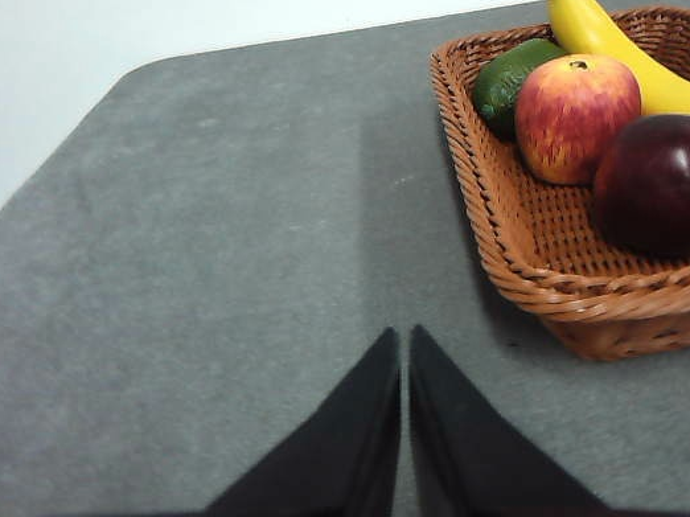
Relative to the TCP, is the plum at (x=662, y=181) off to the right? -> Yes.
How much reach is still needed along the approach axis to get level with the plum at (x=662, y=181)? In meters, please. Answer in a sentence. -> Measured along the approach axis, the fingertips are short of the plum at (x=662, y=181) by 0.152 meters.
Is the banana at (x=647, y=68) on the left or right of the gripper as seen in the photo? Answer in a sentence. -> In the photo, the banana at (x=647, y=68) is found to the right of the gripper.
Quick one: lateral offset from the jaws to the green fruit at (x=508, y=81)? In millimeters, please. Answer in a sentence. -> Seen from the wrist camera, the green fruit at (x=508, y=81) is offset from the fingertips by 64 millimeters to the right.
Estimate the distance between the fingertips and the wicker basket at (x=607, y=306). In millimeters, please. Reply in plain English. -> Straight-line range from the fingertips to the wicker basket at (x=607, y=306): 106 millimeters.
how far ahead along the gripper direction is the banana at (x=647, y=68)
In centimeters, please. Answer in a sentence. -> Moving straight along its axis, the tool tip reaches the level of the banana at (x=647, y=68) after 26.9 centimeters.
